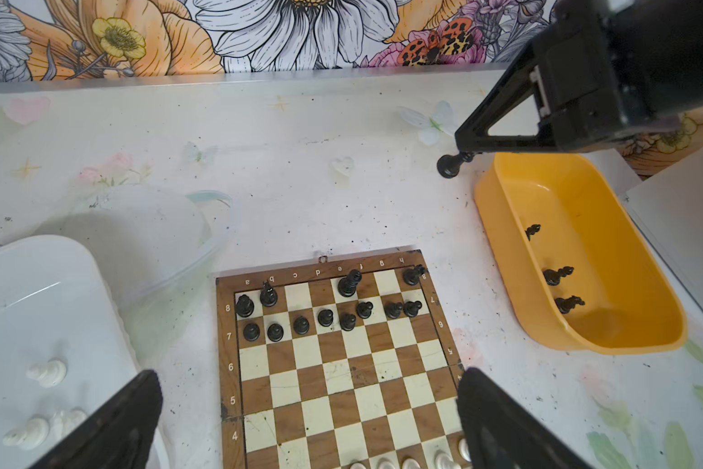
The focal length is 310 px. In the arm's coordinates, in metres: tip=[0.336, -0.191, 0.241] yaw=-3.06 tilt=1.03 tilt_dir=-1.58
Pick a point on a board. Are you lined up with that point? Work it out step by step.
Board: at (357, 390)
Spot straight below the gripper: (274, 409)
Offset right in the picture ≈ 0.077 m
Offset up in the picture ≈ 0.013 m
Picture right, in the arm's axes = (cos(yaw), sin(yaw)) = (cos(-3.06), sin(-3.06)) = (-0.997, -0.082)
Picture up, in the arm's axes = (-sin(yaw), cos(yaw)) = (0.082, -0.997)
Move = offset right × picture right + offset up × picture up = 0.077 × (-0.997, -0.082) + 0.013 × (0.082, -0.997) = (-0.076, -0.019) m
New position = tip + move = (0.336, -0.191) + (-0.076, -0.019) = (0.260, -0.210) m
Length of the move = √((-0.076)² + (-0.019)²) = 0.078 m
Lined up (within 0.02 m)? 0.078 ≥ 0.02, so no
